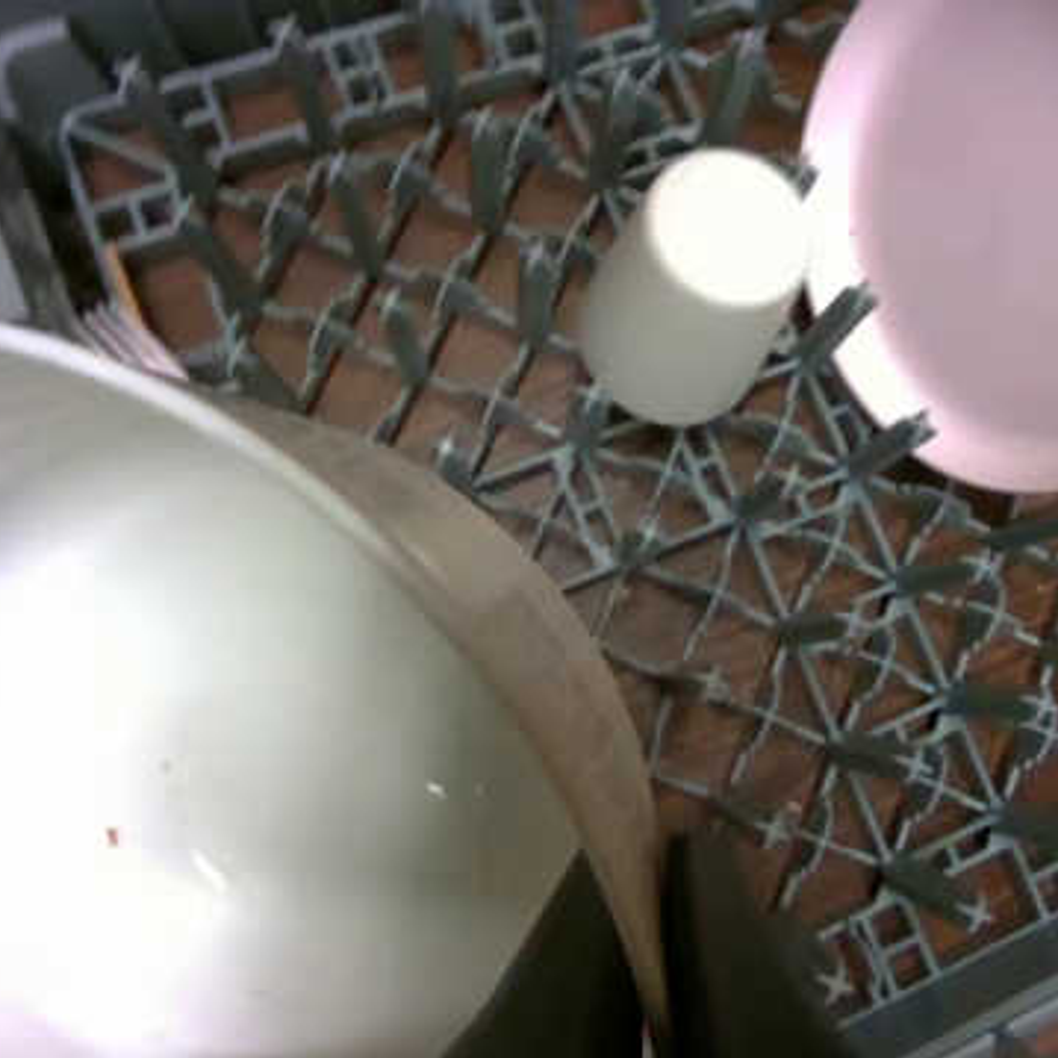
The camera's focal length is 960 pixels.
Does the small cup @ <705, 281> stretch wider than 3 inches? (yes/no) no
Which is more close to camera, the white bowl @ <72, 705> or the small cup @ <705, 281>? the white bowl
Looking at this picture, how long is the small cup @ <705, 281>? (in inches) about 4.1 inches
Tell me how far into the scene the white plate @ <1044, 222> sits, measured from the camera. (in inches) about 12.9 inches
